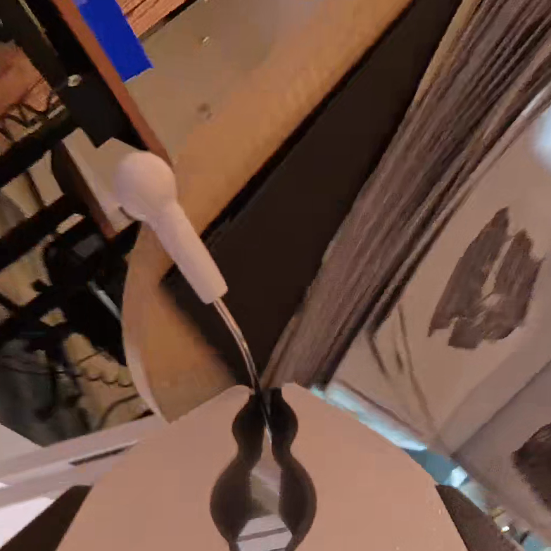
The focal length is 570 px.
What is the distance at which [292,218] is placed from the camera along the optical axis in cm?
13.7

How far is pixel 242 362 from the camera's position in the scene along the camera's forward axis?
0.451 feet

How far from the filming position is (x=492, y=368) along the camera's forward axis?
0.239 m

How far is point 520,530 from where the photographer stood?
0.766 ft

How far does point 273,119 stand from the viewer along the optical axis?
0.423ft

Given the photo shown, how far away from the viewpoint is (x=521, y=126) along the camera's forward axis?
0.180 metres
